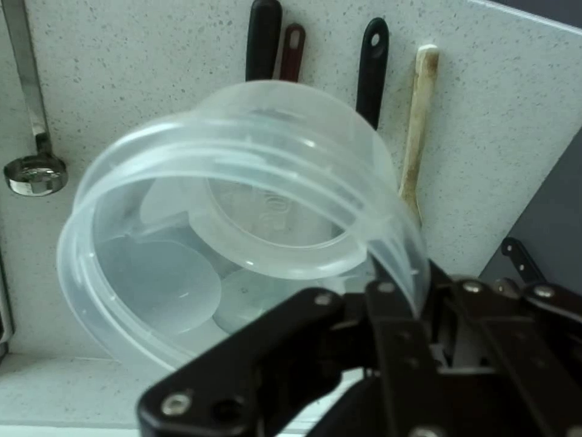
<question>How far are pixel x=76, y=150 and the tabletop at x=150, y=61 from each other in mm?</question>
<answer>135 millimeters.</answer>
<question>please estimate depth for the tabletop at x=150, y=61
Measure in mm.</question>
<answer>440 millimeters.</answer>
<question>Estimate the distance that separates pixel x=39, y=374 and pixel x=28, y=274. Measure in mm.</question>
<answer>177 millimeters.</answer>
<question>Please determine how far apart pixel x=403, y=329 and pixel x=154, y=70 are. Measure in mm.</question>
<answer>418 millimeters.</answer>
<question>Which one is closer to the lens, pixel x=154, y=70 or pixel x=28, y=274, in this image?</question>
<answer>Pixel x=154, y=70.</answer>
